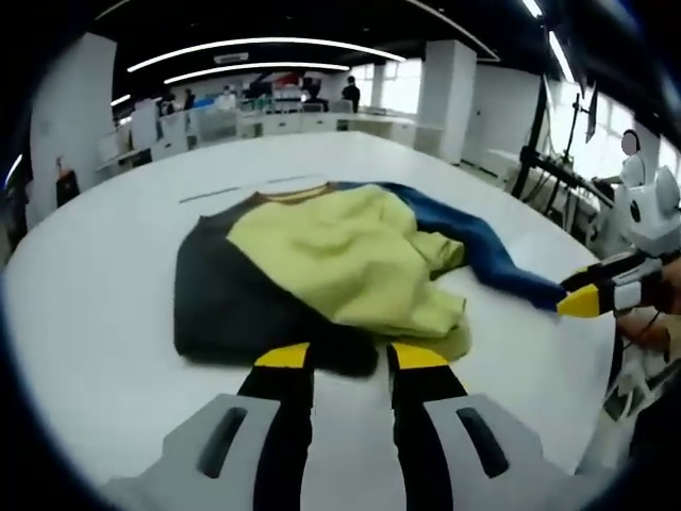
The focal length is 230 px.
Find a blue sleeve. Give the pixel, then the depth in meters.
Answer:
(479, 250), 0.215 meters

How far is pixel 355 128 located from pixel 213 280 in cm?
290.0

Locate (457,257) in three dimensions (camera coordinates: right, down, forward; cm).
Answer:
(11.3, 0.5, 21.9)

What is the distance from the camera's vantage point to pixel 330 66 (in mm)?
4684

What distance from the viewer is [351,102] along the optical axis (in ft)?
10.141

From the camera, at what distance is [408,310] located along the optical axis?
124 millimetres

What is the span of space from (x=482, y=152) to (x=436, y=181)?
4.401 meters

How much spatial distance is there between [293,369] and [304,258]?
12.0 centimetres

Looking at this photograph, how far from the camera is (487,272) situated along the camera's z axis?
201 millimetres

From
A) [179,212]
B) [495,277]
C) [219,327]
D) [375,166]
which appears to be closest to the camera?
[219,327]

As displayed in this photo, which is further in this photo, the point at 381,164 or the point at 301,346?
the point at 381,164

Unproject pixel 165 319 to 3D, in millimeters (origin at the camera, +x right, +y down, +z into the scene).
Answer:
(-159, 59, 140)

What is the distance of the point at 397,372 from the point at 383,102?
597.0 cm

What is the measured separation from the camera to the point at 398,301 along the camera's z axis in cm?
12.5

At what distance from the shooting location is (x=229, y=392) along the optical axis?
0.107 metres

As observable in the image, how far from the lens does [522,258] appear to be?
24.9 cm

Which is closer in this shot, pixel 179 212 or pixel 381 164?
pixel 179 212

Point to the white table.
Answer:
(96, 287)

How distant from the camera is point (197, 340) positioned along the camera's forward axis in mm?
123

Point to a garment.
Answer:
(319, 266)
